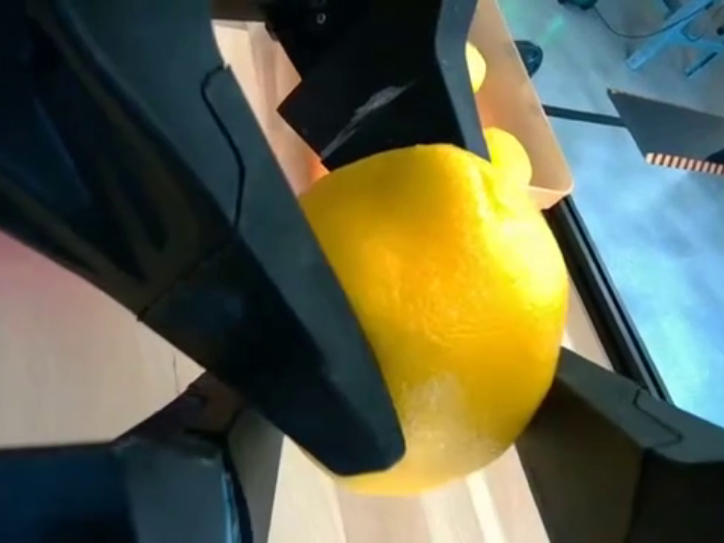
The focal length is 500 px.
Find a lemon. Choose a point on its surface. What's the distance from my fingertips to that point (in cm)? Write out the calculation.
Where the fingertips would meet: pixel (393, 354), depth ~ 10.9 cm
Lemon: pixel (429, 225), depth ~ 7.2 cm
Ahead = object depth - fingertip depth = 7.2 - 10.9 = -3.7 cm
Right of the fingertips ~ 0.2 cm
Down from the fingertips ~ -2.5 cm
Distance = sqrt(ahead**2 + right**2 + down**2) = sqrt((-3.7)**2 + 0.2**2 + (-2.5)**2) = 4.5 cm
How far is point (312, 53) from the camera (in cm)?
12.5
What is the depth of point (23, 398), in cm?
22.3
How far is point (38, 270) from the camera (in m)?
0.25
